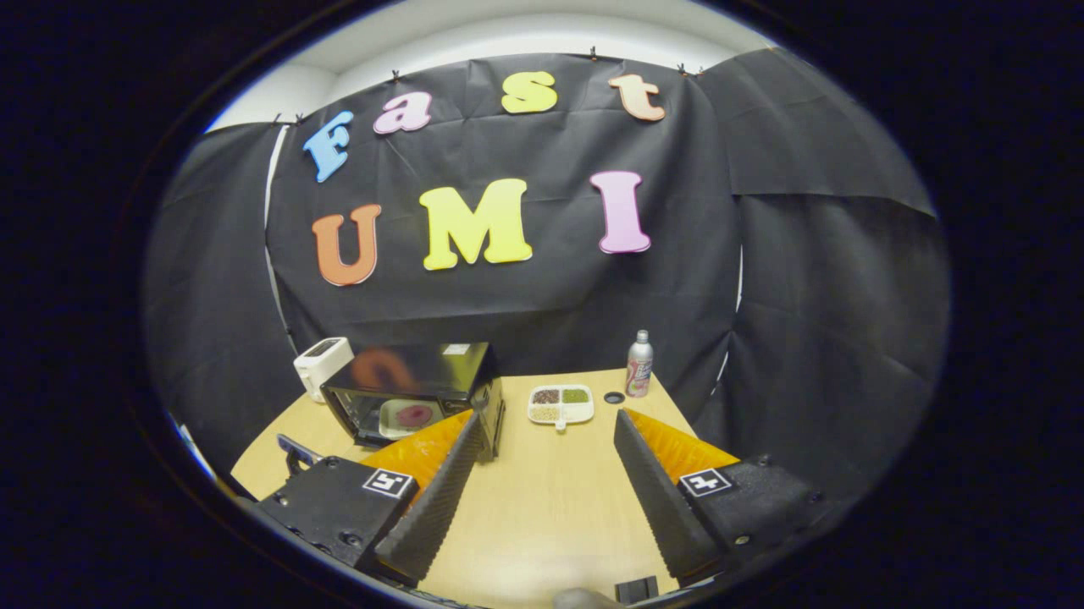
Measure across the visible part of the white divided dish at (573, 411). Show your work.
True size: about 15.2 cm
Edge pixels: (527, 408), (593, 406)
Size in the image = sqrt((593 - 527)^2 + (408 - 406)^2) = 66 px
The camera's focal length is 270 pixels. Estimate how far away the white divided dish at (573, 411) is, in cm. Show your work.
Distance = focal length * true size / size in the image = 270 * 15.2 / 66 = 62.2 cm
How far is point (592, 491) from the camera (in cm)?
34.9
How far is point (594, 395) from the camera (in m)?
0.641
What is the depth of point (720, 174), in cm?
64.9
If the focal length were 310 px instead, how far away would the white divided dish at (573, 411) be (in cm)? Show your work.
Distance = focal length * true size / size in the image = 310 * 15.2 / 66 = 71.4 cm
